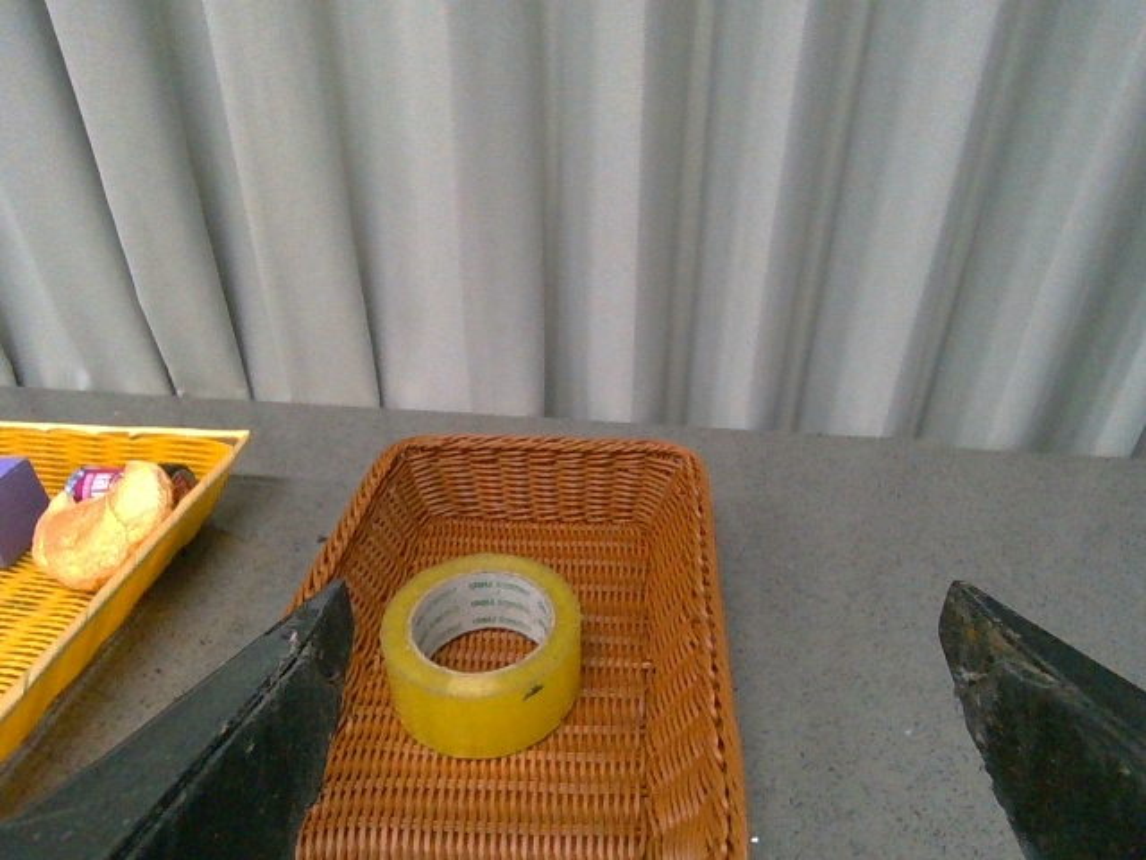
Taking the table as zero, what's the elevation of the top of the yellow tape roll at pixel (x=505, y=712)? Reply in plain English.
It reaches 6.6 cm.
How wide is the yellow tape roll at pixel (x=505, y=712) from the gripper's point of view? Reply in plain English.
My estimate is 10.2 cm.
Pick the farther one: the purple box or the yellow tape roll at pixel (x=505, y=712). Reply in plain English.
The purple box is the more distant one.
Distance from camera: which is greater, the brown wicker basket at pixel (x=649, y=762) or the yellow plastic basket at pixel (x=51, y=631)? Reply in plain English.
The yellow plastic basket is further.
